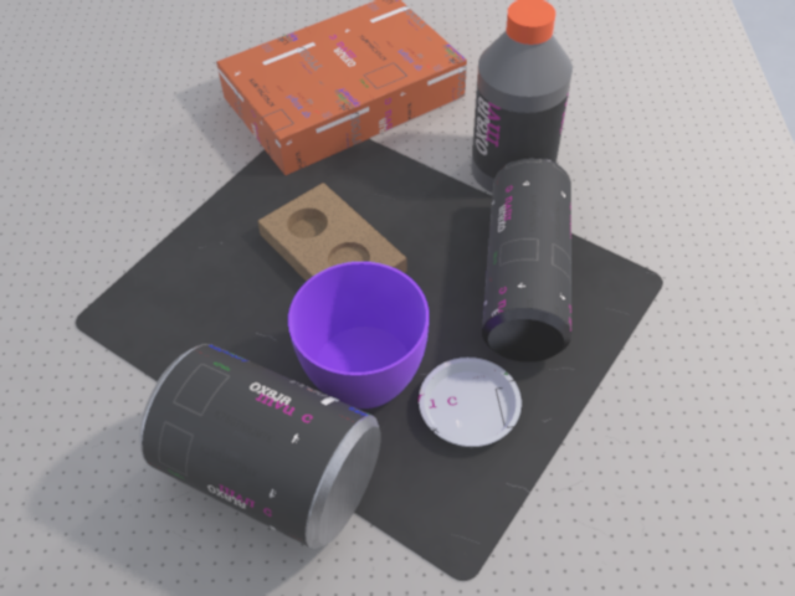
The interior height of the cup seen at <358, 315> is 5 centimetres.
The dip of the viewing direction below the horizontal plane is 53°.
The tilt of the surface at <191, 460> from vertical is 31°.
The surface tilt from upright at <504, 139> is 0°.
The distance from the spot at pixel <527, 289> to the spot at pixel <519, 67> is 15 centimetres.
